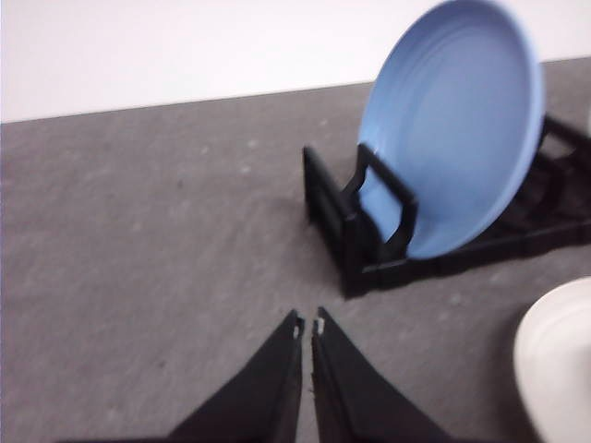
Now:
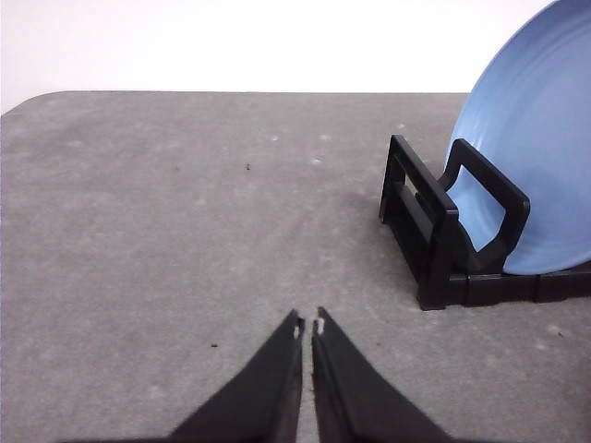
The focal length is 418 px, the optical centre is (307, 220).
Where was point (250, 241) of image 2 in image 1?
[188, 259]
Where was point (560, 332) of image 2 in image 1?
[459, 302]
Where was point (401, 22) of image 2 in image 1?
[312, 21]
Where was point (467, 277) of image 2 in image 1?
[377, 267]
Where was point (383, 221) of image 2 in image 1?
[310, 222]
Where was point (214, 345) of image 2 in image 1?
[162, 364]
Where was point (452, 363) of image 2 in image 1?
[370, 343]
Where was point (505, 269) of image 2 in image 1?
[408, 256]
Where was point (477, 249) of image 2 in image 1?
[385, 241]
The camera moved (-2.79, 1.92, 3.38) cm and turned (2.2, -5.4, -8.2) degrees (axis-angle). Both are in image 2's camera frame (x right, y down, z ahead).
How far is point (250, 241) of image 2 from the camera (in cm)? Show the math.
Match in image 1: (188, 259)
Lens distortion: small
Corrected for the turn = (188, 259) rotated by (-2.2, 5.4, 8.2) degrees = (224, 260)
Shift in x = 224 − 250 = -26 px
Pixels from centre = 224 − 307 = -83 px
Depth = (focal length × move right − pixels from centre × move ahead) / shift = (418 × (-2.79) − (-83) × 3.38) / (-26) = (-1166.22 − (-280.54)) / (-26) = -885.68 / (-26) = 34.1 cm
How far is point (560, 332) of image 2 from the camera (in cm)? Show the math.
Match in image 1: (459, 302)
Lens distortion: small
Corrected for the turn = (459, 302) rotated by (-2.2, 5.4, 8.2) degrees = (492, 347)
Shift in x = 492 − 560 = -68 px
Pixels from centre = 492 − 307 = 185 px
Depth = (focal length × move right − pixels from centre × move ahead) / shift = (418 × (-2.79) − 185 × 3.38) / (-68) = (-1166.22 − 625.3) / (-68) = -1791.52 / (-68) = 26.3 cm
